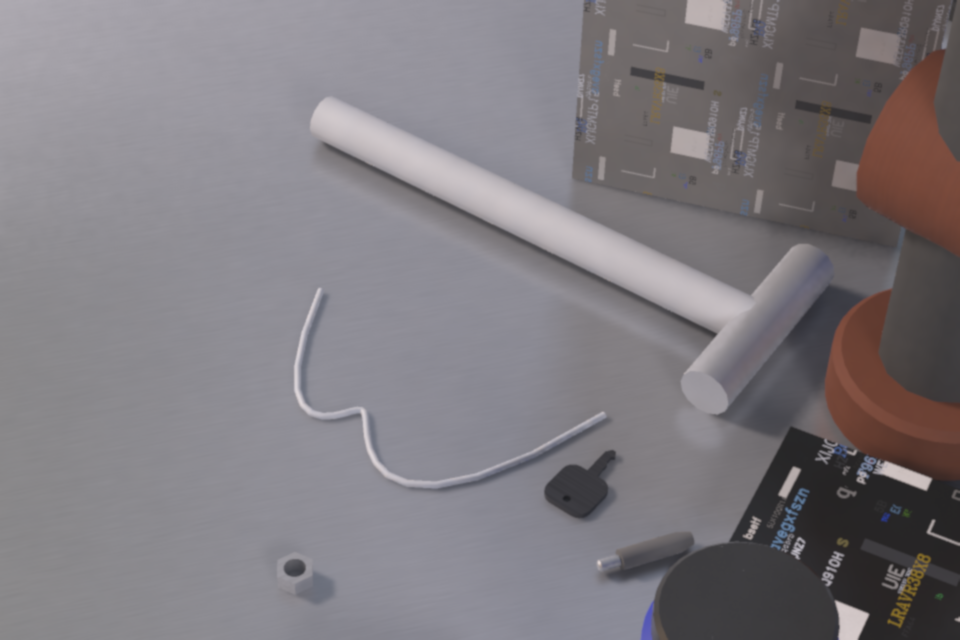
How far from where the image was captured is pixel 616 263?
1101 millimetres

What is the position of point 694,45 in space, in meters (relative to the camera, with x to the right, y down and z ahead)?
(0.109, -0.139, 1.087)

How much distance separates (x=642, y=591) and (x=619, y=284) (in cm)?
19.1

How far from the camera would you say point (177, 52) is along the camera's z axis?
4.083 feet

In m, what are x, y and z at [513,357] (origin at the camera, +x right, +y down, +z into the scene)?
(0.017, 0.019, 1.081)

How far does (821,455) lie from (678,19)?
0.769 feet

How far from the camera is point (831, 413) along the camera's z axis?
41.43 inches

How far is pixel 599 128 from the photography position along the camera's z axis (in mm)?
1144

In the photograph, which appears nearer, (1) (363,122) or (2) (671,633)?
(2) (671,633)

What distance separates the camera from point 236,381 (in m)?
1.066

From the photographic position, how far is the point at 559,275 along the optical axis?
1.123 meters

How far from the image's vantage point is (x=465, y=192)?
3.731ft

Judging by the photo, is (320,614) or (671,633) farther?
(320,614)

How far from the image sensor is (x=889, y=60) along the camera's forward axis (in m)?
1.058

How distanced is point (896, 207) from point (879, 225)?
7.32 inches

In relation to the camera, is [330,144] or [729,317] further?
[330,144]

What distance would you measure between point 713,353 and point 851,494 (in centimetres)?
10.5
